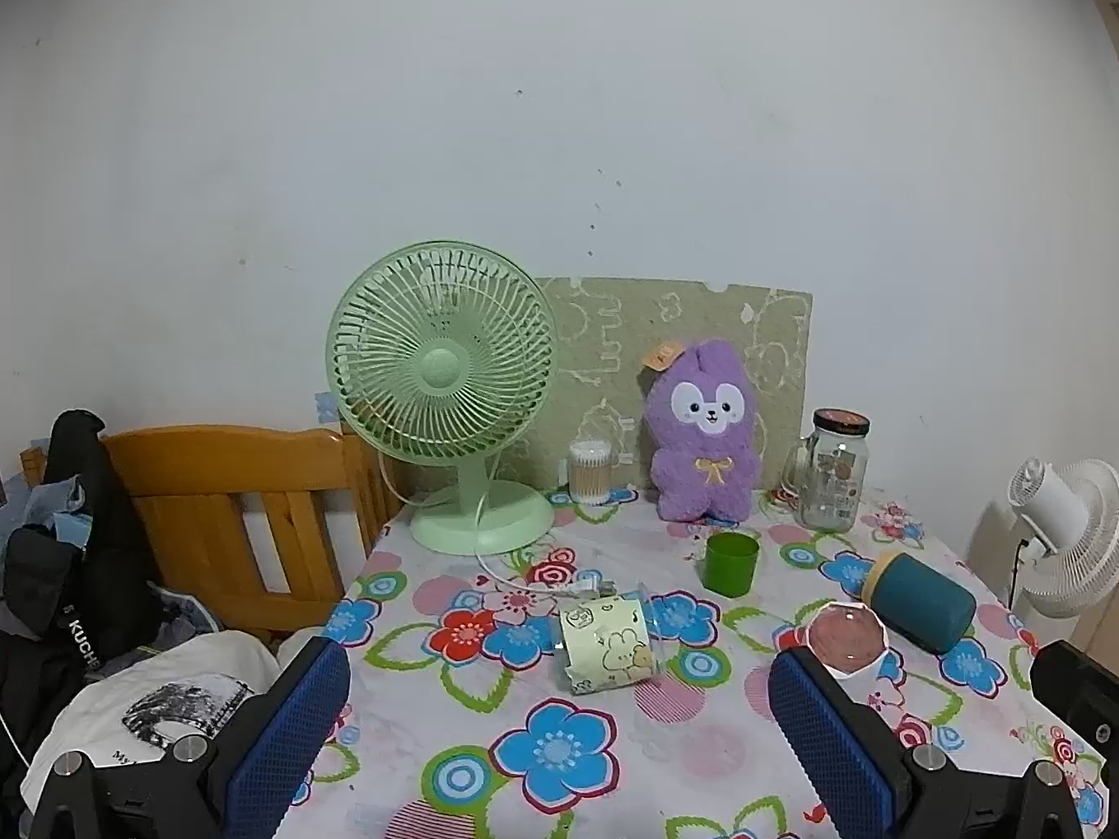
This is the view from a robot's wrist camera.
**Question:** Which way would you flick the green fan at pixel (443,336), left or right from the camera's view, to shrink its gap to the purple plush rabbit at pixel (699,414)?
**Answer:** right

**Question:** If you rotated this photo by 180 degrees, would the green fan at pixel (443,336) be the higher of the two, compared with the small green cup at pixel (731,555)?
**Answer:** no

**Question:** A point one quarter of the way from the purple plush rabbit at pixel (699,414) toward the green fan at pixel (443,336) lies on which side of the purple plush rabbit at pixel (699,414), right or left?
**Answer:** left

